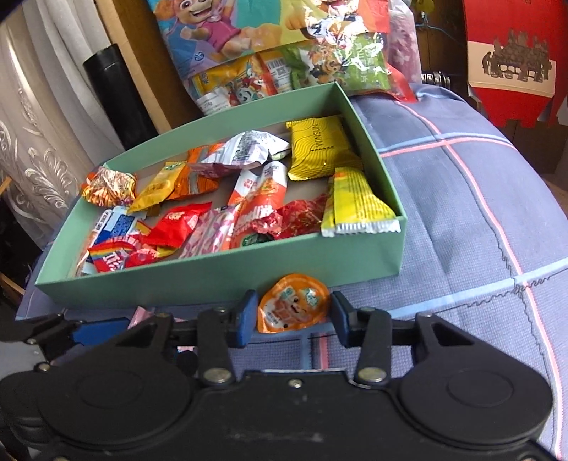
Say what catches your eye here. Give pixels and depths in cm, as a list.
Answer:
- orange jelly cup (292,309): 13.8 cm
- blue checked cloth (462,219): 17.9 cm

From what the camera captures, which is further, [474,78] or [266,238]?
[474,78]

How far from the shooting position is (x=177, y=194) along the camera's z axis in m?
0.277

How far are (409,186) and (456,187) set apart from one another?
0.044m

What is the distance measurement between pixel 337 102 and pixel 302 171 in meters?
0.121

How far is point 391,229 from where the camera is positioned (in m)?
0.125

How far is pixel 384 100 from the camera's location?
13.26 inches

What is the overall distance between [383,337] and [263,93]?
1.168ft

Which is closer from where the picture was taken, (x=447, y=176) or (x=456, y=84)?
(x=447, y=176)

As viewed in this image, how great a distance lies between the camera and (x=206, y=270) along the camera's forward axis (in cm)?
15.6

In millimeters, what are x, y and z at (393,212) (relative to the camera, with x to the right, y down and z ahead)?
(52, -11, 131)

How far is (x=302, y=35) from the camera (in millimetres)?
272

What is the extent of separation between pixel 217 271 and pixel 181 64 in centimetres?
34.4

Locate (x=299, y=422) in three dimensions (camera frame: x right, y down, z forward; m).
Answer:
(0.001, 0.037, 0.042)

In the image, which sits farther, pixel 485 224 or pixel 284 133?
pixel 284 133

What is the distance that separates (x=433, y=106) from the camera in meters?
0.312

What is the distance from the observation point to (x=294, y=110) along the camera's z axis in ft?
1.009

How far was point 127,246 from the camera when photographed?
0.750ft
